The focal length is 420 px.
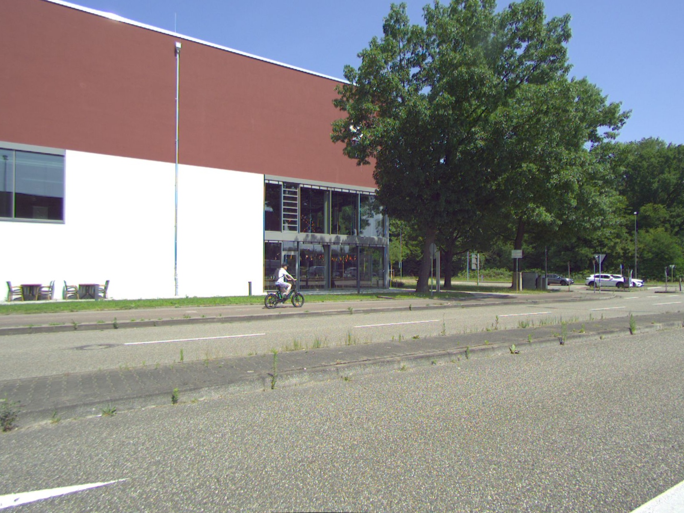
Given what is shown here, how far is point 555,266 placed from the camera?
75195 millimetres

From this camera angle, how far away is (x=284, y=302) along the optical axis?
634 inches

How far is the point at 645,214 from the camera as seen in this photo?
75.8 metres

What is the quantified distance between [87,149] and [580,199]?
35.0 m

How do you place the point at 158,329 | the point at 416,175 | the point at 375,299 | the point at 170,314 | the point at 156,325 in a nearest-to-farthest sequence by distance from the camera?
1. the point at 158,329
2. the point at 156,325
3. the point at 170,314
4. the point at 375,299
5. the point at 416,175

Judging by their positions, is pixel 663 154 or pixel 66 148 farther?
pixel 663 154

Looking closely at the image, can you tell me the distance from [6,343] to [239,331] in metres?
4.68

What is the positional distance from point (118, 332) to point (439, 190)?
17264 mm

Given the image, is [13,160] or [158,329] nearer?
[158,329]

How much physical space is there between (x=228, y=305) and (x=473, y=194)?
1452 centimetres

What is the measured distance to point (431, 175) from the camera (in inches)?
934

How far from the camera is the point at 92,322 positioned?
37.0 ft

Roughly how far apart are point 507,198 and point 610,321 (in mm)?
15408

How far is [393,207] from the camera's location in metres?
25.1

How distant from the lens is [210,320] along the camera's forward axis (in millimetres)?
12777

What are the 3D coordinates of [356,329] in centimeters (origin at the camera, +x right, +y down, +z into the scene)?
(34, 168, 1005)

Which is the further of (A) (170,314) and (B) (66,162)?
(B) (66,162)

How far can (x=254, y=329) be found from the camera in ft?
33.6

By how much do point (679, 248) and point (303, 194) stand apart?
6428 cm

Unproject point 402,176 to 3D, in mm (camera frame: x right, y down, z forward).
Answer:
(3143, -4052, 22453)

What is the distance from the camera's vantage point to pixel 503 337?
748 centimetres

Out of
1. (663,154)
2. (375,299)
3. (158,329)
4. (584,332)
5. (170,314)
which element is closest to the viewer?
(584,332)

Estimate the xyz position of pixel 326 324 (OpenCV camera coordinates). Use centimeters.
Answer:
(-42, 174, 1118)
